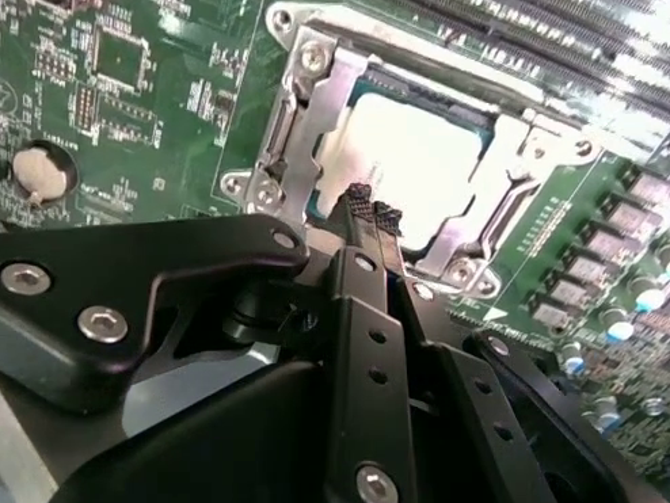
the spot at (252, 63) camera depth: 16 cm
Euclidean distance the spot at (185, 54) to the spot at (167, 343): 10 cm
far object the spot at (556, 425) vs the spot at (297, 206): the spot at (297, 206)
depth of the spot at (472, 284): 19 cm
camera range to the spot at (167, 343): 9 cm
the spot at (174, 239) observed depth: 10 cm
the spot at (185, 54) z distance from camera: 16 cm
